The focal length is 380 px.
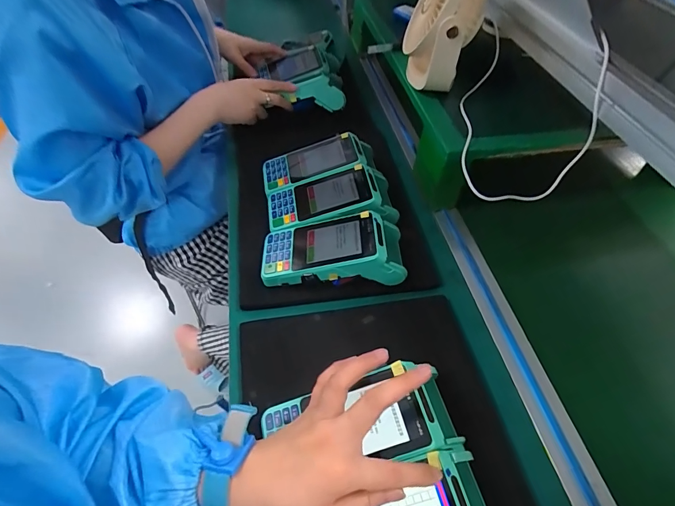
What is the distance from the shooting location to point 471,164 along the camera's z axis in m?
0.490

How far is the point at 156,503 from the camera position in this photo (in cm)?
25.6

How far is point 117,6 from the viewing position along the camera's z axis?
0.429 m

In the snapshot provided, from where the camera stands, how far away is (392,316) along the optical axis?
1.420ft

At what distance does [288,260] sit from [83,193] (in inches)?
12.00

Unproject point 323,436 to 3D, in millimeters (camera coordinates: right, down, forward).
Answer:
(-10, 130, 267)

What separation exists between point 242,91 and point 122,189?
0.222 m

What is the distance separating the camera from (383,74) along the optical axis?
31.63 inches

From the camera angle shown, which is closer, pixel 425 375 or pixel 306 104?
pixel 425 375

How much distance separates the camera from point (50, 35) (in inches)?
15.23

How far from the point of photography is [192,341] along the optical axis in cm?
99.2

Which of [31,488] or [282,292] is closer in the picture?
[31,488]

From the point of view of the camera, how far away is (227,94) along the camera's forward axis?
1.808 feet

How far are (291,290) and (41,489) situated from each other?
0.880 ft

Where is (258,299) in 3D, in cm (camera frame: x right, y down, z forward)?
(-9.2, 5.4, 43.9)

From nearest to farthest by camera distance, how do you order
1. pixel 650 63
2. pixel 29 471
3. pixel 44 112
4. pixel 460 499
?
pixel 29 471
pixel 460 499
pixel 44 112
pixel 650 63

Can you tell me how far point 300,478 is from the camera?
0.255 meters

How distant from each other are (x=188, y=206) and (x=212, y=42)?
0.991ft

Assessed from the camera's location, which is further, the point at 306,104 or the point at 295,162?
the point at 306,104

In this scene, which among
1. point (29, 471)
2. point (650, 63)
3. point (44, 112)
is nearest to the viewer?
point (29, 471)

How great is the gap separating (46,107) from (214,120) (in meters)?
0.224

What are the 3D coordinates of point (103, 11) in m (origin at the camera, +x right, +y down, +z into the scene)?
(-0.263, -0.272, 0.424)

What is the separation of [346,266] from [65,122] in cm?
37.2
